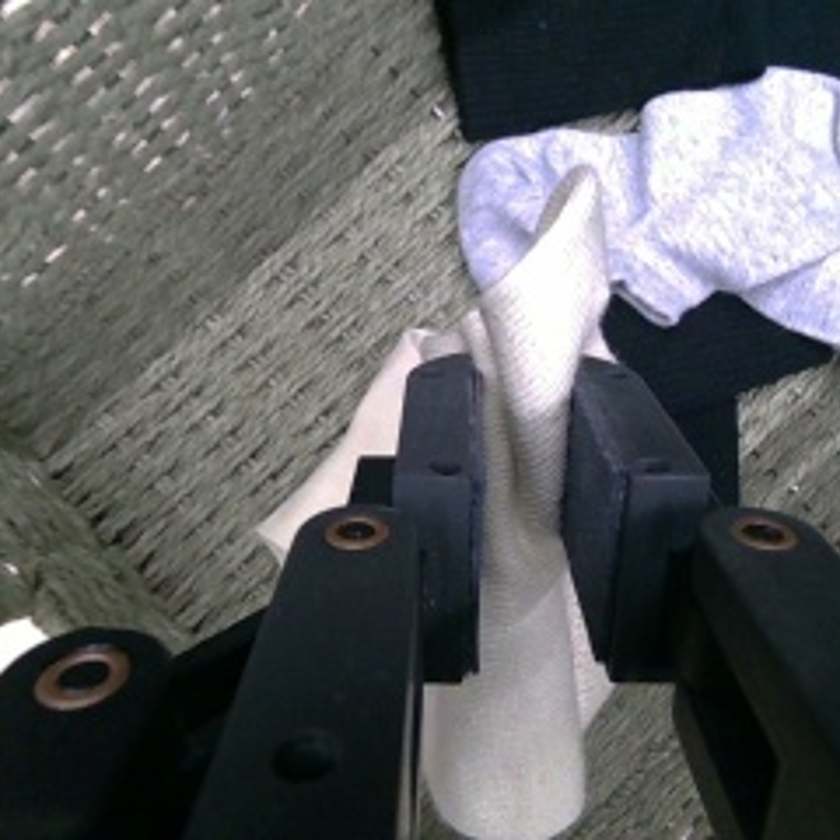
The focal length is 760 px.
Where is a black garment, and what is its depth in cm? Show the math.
Pixel: (561, 61)
Edges: (453, 70), (761, 70)
Apparent span = 761 - 453 = 308 px
Actual span ~ 10.5 cm
Depth = focal length * actual span / apparent span = 760 * 10.5 / 308 = 25.9 cm
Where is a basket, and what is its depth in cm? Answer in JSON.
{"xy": [92, 250], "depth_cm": 25.2}
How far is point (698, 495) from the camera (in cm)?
7.9
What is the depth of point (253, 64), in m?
0.238
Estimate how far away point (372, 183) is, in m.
0.267
